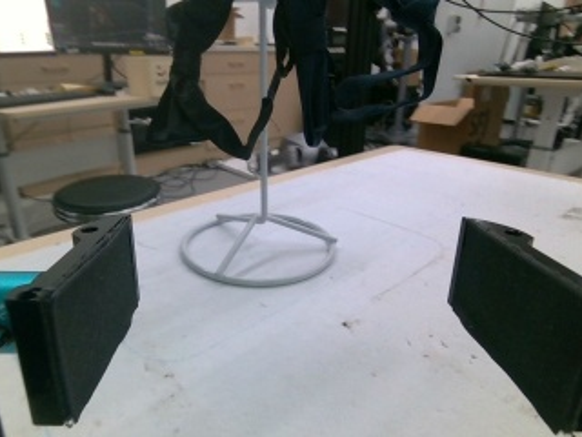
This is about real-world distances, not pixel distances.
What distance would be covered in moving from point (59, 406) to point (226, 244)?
296mm

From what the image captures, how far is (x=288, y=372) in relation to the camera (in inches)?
8.57

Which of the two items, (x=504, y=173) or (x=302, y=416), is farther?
(x=504, y=173)

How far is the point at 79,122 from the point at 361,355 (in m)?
2.49

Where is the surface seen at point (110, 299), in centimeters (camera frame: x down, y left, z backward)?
(1.7, 3.8, -7.9)

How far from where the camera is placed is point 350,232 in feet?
1.29

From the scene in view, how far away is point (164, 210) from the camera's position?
18.70 inches

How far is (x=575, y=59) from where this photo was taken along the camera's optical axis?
2165mm

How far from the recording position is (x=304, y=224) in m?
0.41

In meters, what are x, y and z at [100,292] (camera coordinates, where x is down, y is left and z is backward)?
(0.015, 0.037, -0.075)

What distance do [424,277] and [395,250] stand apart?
0.154 feet

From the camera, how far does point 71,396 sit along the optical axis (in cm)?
6.2

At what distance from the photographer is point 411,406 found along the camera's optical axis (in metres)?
0.20

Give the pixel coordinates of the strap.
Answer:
(311, 90)

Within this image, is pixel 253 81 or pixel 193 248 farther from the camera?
pixel 253 81

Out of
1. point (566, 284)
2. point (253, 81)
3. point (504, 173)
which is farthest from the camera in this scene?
point (253, 81)

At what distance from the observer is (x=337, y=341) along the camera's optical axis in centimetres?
24.4

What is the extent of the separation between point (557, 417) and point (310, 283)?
0.781ft
